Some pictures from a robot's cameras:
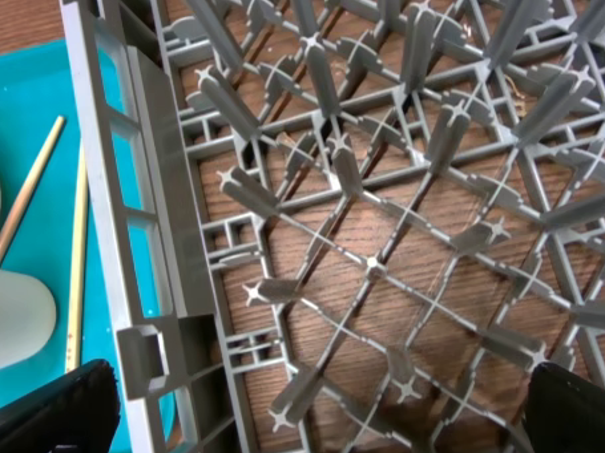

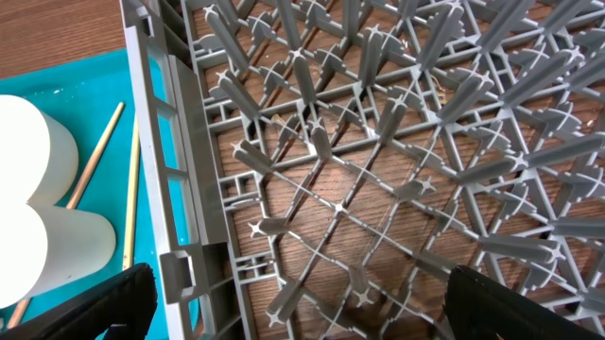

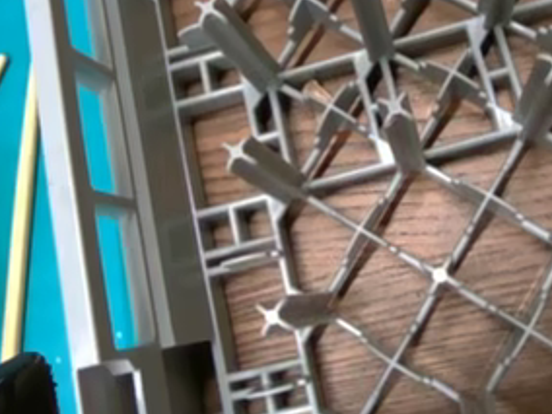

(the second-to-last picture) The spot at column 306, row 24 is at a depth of 0.291 meters.
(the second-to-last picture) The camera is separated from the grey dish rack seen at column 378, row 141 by 0.265 meters.
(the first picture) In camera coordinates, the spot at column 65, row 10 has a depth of 0.215 meters.
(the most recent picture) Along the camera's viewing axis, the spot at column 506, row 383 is 0.261 meters out.
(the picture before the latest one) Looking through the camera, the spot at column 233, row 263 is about 0.264 meters away.
